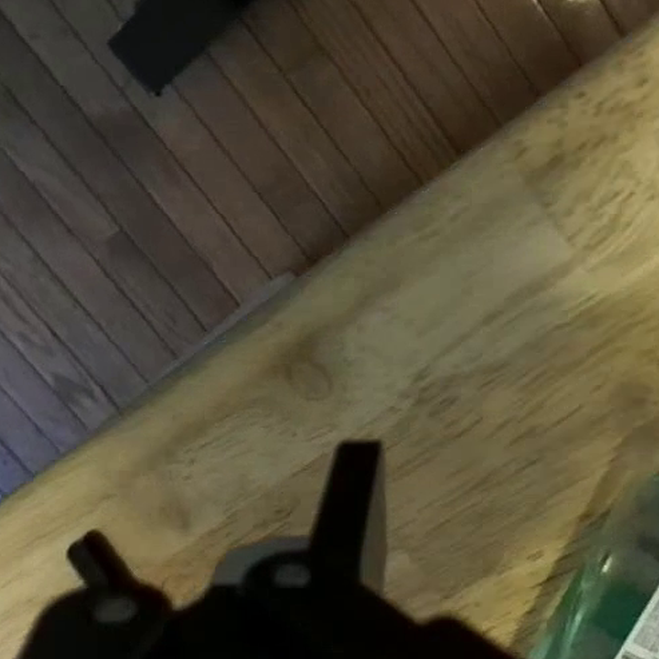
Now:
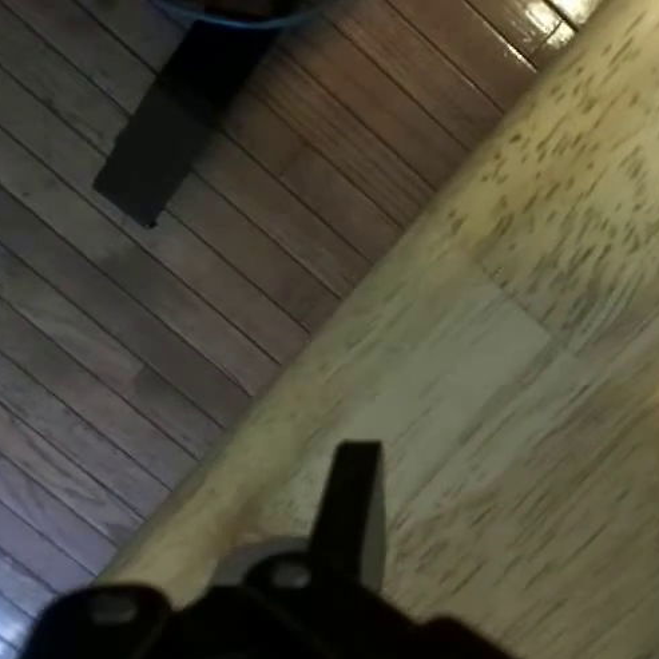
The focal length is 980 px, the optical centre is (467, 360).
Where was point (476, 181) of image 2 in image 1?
[542, 122]
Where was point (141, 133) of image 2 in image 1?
[162, 2]
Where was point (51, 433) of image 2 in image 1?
[15, 277]
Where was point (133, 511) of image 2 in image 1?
[82, 367]
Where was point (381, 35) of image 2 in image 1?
out of view
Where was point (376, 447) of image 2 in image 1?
on the gripper
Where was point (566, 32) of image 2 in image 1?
out of view
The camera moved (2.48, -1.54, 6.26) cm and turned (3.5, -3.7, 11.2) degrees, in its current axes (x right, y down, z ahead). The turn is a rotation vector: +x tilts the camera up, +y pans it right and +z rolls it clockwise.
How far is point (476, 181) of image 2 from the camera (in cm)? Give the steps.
Match in image 1: (542, 122)
Lens distortion: small
Corrected for the turn = (542, 122) rotated by (-3.5, 3.7, -11.2) degrees = (563, 167)
Disparity in x = 563 - 476 = 87 px
Pixels from centre = 563 - 467 = 96 px
Depth = (focal length * move right - pixels from centre * move ahead) / disparity = (980 * 2.48 - 96 * 6.26) / 87 = (2430.4 - 600.96) / 87 = 1829.44 / 87 = 21.0 cm
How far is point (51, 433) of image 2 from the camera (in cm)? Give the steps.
Match in image 1: (15, 277)
Lens distortion: small
Corrected for the turn = (15, 277) rotated by (-3.5, 3.7, -11.2) degrees = (88, 419)
Disparity in x = 88 - 51 = 37 px
Pixels from centre = 88 - 467 = -379 px
Depth = (focal length * move right - pixels from centre * move ahead) / disparity = (980 * 2.48 - (-379) * 6.26) / 37 = (2430.4 - (-2372.54)) / 37 = 4802.94 / 37 = 129.8 cm
